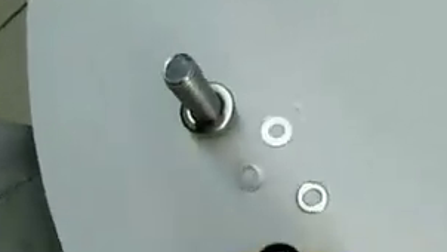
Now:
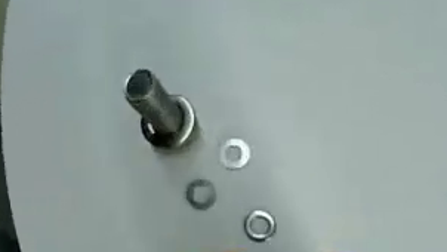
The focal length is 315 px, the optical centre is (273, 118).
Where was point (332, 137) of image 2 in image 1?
[369, 102]
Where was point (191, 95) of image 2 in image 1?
[225, 81]
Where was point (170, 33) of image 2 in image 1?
[195, 29]
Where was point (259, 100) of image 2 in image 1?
[292, 77]
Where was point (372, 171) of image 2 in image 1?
[413, 129]
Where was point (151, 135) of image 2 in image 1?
[191, 124]
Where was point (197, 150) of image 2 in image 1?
[238, 133]
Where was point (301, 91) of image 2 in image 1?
[331, 63]
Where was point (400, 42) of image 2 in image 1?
[417, 6]
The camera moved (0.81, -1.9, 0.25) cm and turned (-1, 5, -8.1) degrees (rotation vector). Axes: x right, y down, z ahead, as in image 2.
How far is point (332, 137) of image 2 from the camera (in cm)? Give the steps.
In image 1: (369, 102)
Lens distortion: small
Without the rotation = (369, 102) rotated by (1, -5, 8.1) degrees = (341, 108)
Disparity in y = 108 - 137 = -29 px
Pixels from centre = 108 - 118 = -10 px
Depth = (focal length * move down - pixels from centre * move ahead) / disparity = (315 * (-1.9) - (-10) * 0.25) / (-29) = (-598.5 - (-2.5)) / (-29) = -596 / (-29) = 20.6 cm
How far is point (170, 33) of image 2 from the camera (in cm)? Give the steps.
In image 1: (195, 29)
Lens distortion: too large to triangulate
Depth ~ 23.3 cm
